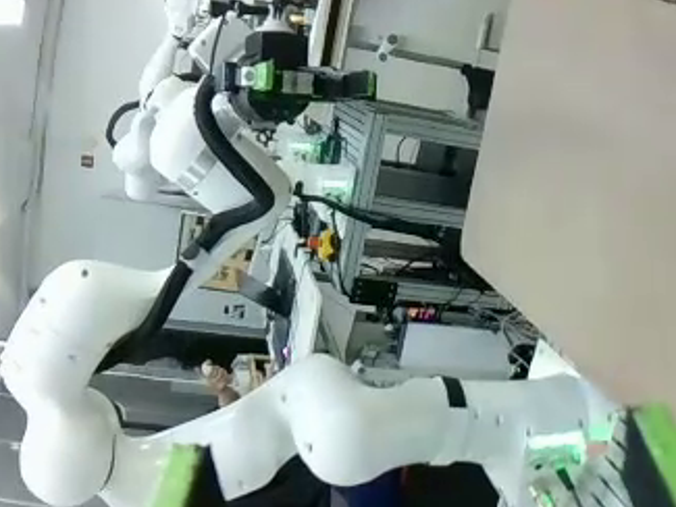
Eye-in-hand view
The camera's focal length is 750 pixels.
Question: How far from the camera would you say the surface at (439, 281) is, in centimeters? Number only.
Answer: 254

Question: How far is it from the surface at (290, 316) over to the surface at (439, 281), in centimeters? Number only.
Answer: 58

Question: In terms of distance from the camera, does the surface at (290, 316) exceed the surface at (396, 212)?
Answer: yes

Question: Work out how far the surface at (313, 387) is from the surface at (539, 458). [centimeters] Number only.
Answer: 31

Question: How far from the camera would you say the surface at (313, 387) is, in centimeters? Number only.
Answer: 91

Question: Find the real distance, not the image one, between the surface at (423, 343) and the surface at (396, 212). [centimeters] Number only.
Answer: 47

Question: For this photo, is the surface at (539, 458) or the surface at (423, 343) closer to the camera?
Answer: surface at (539, 458)

